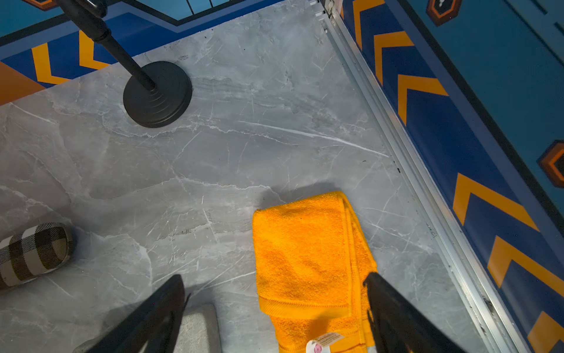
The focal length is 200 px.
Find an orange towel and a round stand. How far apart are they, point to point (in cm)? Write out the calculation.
Orange towel: pixel (316, 262), depth ≈ 24.0 cm
Round stand: pixel (155, 107), depth ≈ 32.1 cm
Gap in the image plane ≈ 31.6 cm
Depth gap = 32.1 - 24.0 = 8.1 cm
Straight-line distance = √(gap in the image plane² + depth gap²) = √(31.6² + 8.1²) = 32.6 cm
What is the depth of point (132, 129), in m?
0.335
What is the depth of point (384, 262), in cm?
25.5
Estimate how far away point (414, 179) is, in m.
0.300
